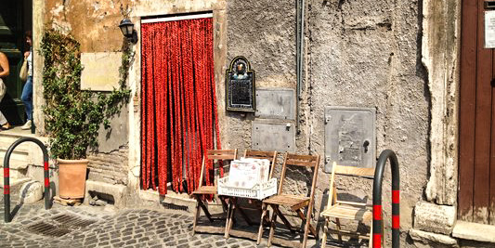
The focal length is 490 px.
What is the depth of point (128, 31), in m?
7.059
